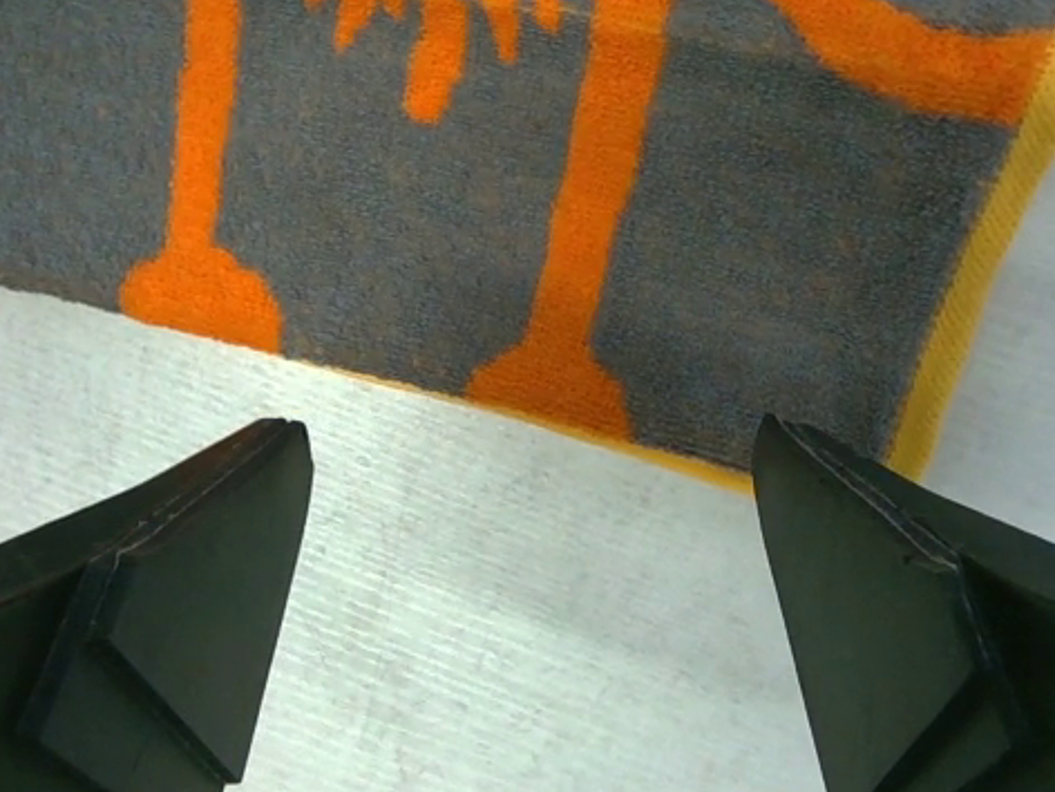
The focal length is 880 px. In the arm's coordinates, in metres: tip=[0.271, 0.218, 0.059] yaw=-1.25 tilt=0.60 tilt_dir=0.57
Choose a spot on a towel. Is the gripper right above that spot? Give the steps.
Towel: pixel (642, 142)
Going straight down, the gripper lands at: (551, 349)
Offset right in the picture ≈ 0.018 m
Offset up in the picture ≈ 0.045 m
Picture right, in the arm's axes = (cos(yaw), sin(yaw)) = (cos(-1.25), sin(-1.25)) = (0.315, -0.949)
Picture up, in the arm's axes = (-sin(yaw), cos(yaw)) = (0.949, 0.315)
Move = offset right · picture right + offset up · picture up = 0.018 · (0.315, -0.949) + 0.045 · (0.949, 0.315) = (0.048, -0.003) m
Goal = tip + move = (0.271, 0.218) + (0.048, -0.003) = (0.319, 0.215) m
Length of the move = √(0.048² + (-0.003)²) = 0.048 m
Lined up (within 0.02 m)? 0.048 ≥ 0.02, so no
